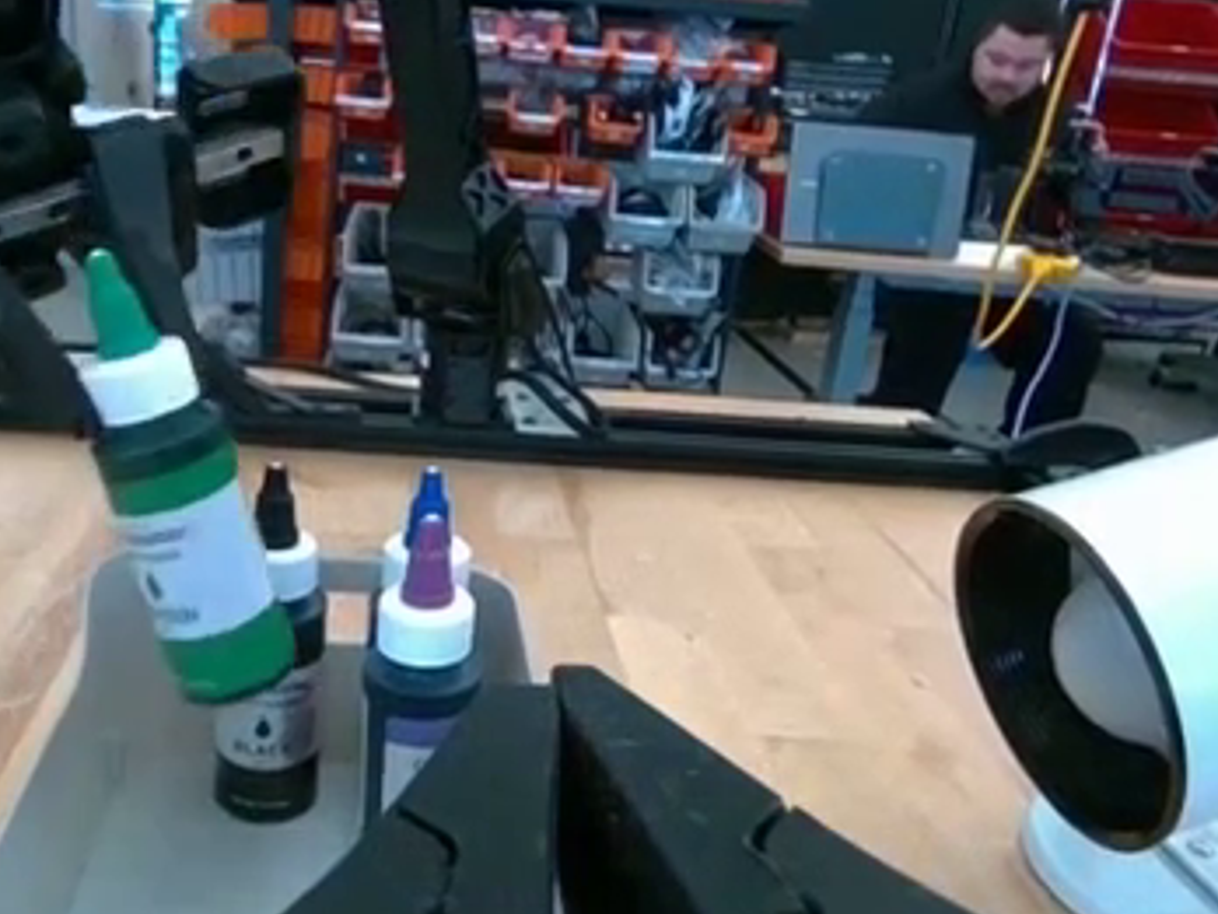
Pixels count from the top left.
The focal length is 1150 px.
Query: Find the true width of the green-capped bottle at 166,453.
a) 0.03 m
b) 0.02 m
c) 0.01 m
Result: a
Query: Compute the real length of the green-capped bottle at 166,453.
a) 0.12 m
b) 0.23 m
c) 0.44 m
Result: a
